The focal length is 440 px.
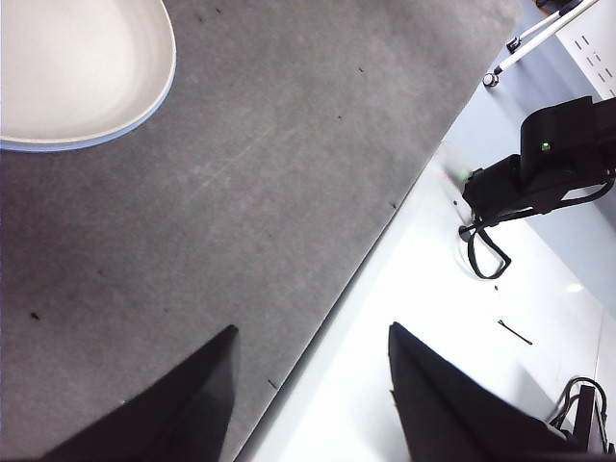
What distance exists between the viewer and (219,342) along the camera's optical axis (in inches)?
4.30

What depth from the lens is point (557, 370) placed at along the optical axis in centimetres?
50.9

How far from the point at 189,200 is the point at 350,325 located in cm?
16.8

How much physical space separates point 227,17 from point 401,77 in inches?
8.75

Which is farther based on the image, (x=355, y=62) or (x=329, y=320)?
(x=355, y=62)

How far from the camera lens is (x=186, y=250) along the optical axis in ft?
1.028

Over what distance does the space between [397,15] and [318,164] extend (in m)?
0.282

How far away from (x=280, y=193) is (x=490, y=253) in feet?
0.890

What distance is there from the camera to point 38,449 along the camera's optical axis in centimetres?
23.4

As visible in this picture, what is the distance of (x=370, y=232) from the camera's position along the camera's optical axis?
419mm

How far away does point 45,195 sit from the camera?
27.5 centimetres

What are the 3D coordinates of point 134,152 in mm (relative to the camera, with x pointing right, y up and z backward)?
(-130, 57, -316)

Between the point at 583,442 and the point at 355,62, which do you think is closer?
the point at 583,442

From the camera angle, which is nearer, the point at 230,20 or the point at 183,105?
the point at 183,105

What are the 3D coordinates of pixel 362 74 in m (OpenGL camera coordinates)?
(0.052, 0.175, -0.486)

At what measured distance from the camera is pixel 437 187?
49.3 centimetres

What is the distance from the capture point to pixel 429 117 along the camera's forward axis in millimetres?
531
